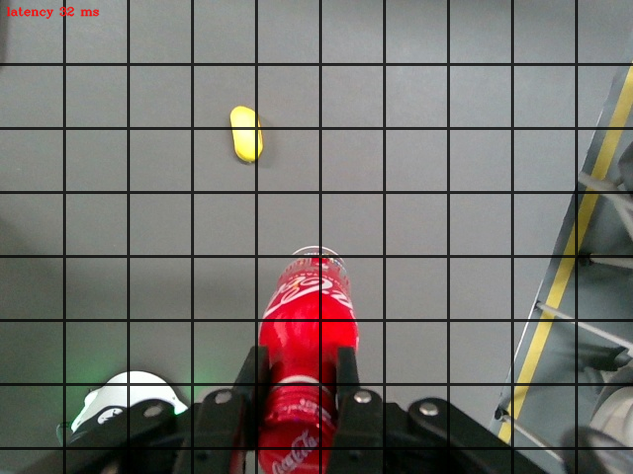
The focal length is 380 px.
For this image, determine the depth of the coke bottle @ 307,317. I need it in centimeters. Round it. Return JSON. {"answer_cm": 17}
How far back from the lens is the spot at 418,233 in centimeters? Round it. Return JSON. {"answer_cm": 66}
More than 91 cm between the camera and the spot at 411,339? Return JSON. {"answer": false}
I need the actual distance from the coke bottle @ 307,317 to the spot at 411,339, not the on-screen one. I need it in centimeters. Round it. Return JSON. {"answer_cm": 59}
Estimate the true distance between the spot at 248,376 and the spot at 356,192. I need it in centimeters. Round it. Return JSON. {"answer_cm": 54}
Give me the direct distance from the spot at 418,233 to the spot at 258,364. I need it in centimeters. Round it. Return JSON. {"answer_cm": 56}
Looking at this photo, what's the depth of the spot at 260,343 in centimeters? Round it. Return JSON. {"answer_cm": 17}
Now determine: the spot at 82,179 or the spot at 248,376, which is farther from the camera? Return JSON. {"answer": "spot at 82,179"}
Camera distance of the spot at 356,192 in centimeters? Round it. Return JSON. {"answer_cm": 64}
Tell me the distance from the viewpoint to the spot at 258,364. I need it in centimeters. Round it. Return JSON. {"answer_cm": 13}
